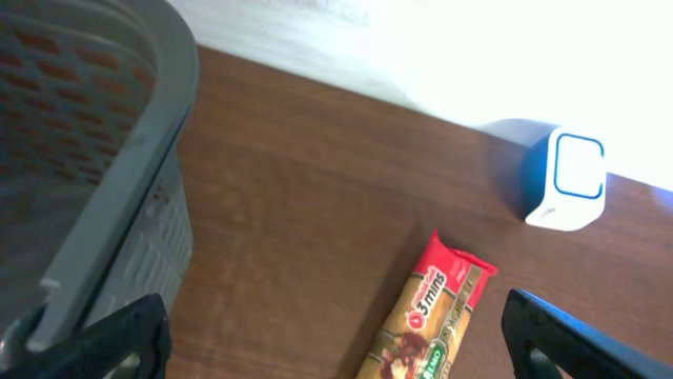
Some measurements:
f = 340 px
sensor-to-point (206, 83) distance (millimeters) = 511
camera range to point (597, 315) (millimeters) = 460
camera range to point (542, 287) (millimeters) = 463
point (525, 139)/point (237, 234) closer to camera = point (237, 234)
